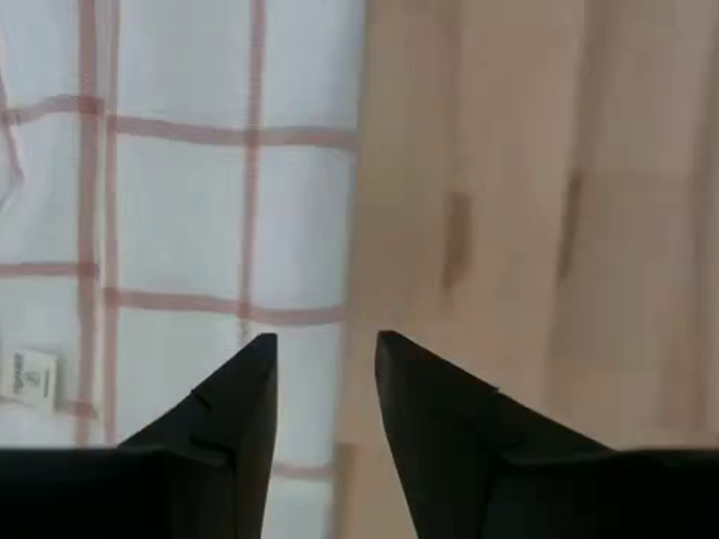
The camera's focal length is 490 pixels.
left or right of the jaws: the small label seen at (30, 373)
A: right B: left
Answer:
B
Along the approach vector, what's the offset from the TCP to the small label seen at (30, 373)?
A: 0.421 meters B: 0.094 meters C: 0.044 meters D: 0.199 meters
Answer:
B
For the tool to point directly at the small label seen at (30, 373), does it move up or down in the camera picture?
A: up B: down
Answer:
B
